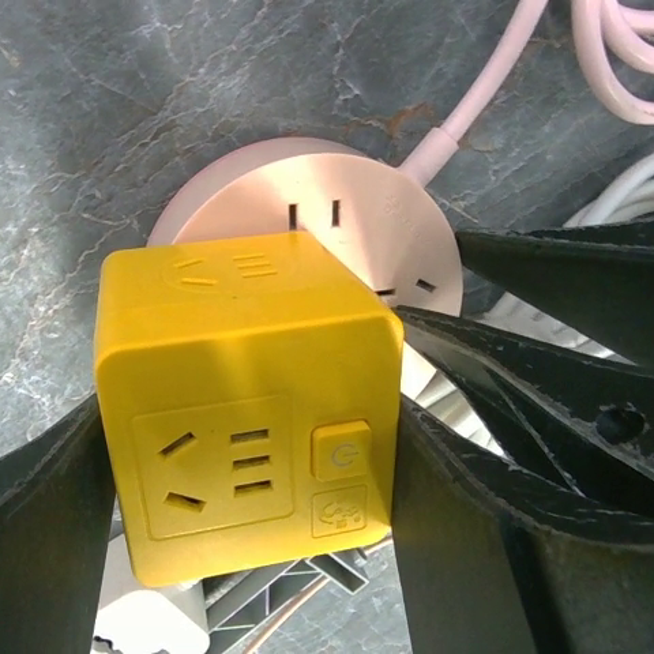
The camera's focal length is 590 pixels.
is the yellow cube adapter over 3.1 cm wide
Yes.
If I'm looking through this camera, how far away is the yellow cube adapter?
Roughly 10.7 cm.
